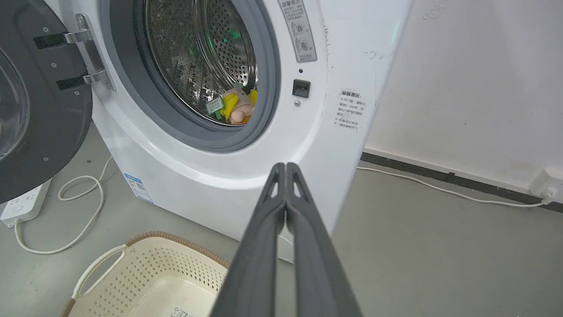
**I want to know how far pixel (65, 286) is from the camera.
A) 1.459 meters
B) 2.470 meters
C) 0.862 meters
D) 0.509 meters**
D

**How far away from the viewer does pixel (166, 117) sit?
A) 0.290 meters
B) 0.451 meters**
B

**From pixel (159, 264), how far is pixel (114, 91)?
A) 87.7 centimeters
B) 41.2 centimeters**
B

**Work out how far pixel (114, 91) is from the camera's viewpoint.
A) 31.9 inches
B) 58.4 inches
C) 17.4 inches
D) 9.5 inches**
C

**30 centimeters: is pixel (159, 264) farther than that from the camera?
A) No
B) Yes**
B

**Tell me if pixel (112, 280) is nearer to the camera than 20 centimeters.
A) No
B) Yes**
A

